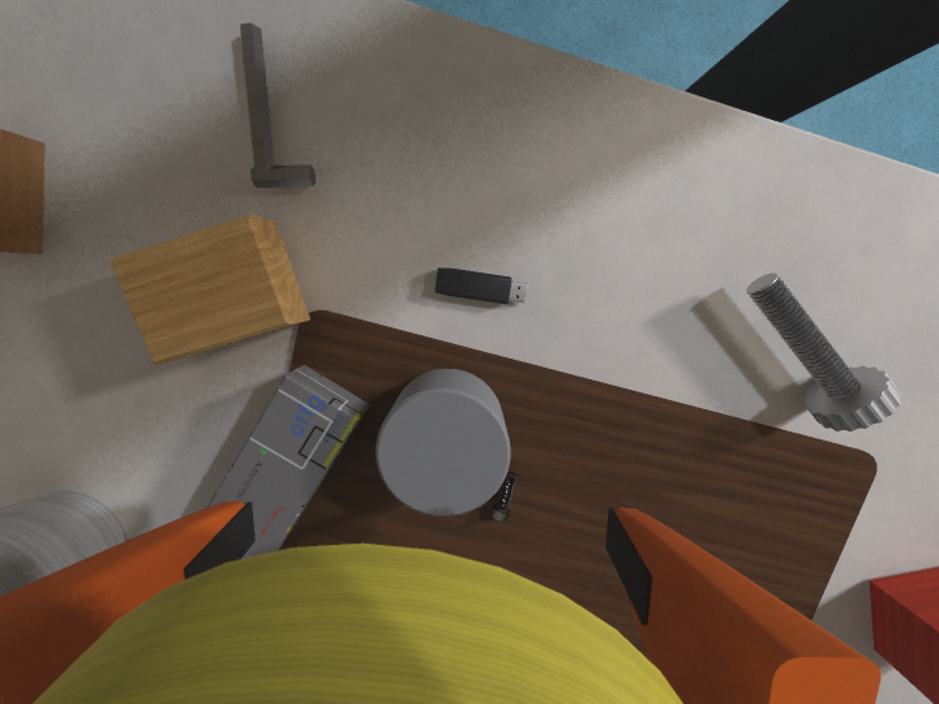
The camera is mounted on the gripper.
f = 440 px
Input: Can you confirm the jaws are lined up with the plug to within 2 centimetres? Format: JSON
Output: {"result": false}
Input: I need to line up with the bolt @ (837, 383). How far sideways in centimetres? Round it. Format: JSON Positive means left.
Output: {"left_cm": -15}
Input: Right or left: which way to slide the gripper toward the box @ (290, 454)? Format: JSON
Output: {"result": "left"}
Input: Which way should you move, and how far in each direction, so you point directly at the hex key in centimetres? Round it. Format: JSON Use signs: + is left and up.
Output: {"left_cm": 7, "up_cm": 12}
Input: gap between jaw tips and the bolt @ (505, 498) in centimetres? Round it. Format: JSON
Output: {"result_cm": 9}
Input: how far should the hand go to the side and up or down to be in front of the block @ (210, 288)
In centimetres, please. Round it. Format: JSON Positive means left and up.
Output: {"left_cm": 8, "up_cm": 6}
